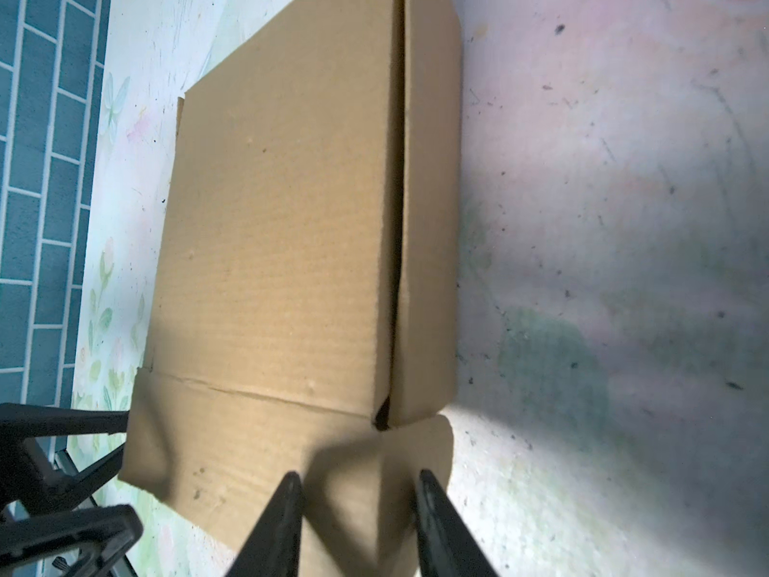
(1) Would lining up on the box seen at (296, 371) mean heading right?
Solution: no
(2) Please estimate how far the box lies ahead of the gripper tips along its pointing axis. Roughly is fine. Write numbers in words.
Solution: two centimetres
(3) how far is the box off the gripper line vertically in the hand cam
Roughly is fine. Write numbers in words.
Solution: two centimetres up
